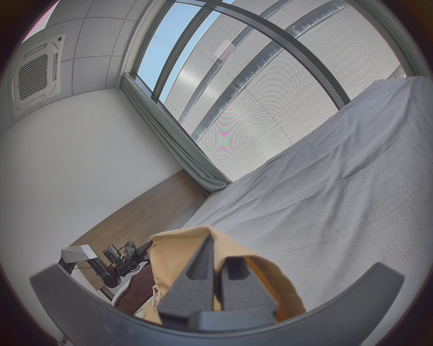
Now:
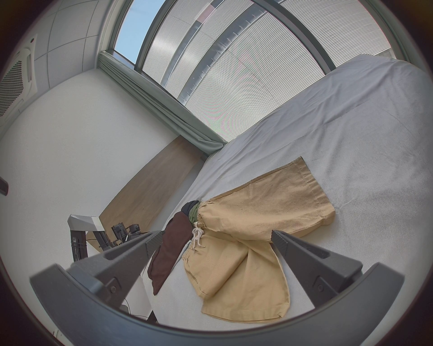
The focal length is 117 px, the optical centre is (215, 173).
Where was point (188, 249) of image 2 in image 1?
[148, 304]
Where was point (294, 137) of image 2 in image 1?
[301, 195]
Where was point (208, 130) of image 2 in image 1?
[212, 168]
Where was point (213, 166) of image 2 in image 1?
[210, 209]
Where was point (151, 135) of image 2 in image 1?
[155, 165]
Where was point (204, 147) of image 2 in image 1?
[206, 185]
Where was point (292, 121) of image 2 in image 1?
[301, 168]
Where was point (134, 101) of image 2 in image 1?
[146, 128]
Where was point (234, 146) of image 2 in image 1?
[235, 189]
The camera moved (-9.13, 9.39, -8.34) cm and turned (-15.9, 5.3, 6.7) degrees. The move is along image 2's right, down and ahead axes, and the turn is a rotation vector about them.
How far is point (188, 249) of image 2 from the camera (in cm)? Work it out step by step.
Same point in image 1: (148, 304)
Lens distortion: too large to triangulate
Depth by eye ~ 41.3 cm
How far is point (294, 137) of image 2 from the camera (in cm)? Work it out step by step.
Same point in image 1: (301, 195)
Lens distortion: too large to triangulate
Depth by eye ~ 40.0 cm
